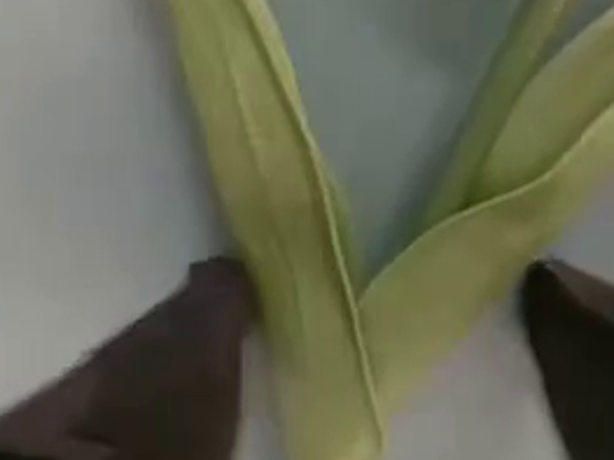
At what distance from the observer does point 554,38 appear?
8.3cm

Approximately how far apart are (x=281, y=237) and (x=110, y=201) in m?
0.023

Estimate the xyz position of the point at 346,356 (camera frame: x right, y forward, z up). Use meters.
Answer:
(0.005, 0.100, -0.016)

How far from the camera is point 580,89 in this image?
3.31 inches

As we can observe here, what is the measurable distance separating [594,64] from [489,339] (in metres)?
0.040

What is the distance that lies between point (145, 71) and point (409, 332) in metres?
0.046

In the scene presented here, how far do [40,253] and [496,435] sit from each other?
2.80 inches

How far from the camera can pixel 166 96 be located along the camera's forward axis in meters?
0.086

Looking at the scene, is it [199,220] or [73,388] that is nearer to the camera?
[73,388]

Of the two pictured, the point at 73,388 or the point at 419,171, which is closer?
the point at 73,388

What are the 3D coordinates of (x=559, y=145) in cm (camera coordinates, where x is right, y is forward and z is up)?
(2.9, 8.7, 1.0)

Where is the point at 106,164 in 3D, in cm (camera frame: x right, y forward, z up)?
(-2.4, 9.3, 0.8)

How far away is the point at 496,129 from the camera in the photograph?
8.6cm

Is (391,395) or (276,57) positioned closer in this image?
(276,57)

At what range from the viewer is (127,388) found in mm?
69

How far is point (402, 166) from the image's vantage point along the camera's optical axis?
9.0 centimetres

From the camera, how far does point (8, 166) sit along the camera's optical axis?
0.097 meters

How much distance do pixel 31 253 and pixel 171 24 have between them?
4.0 centimetres

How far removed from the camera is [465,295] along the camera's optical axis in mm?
96

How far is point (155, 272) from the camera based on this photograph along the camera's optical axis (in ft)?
0.341

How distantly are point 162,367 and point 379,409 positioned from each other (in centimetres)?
4.2
